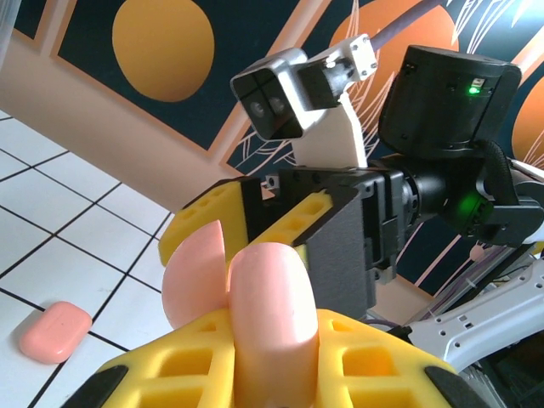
| lens-to-pale pink charging case seen at (270,297) distance (inches) | 2.9 |
| lens-to-coral case seen at (55,330) distance (inches) | 12.1 |
| lens-to-spot at pixel (166,211) distance (inches) | 23.8 |
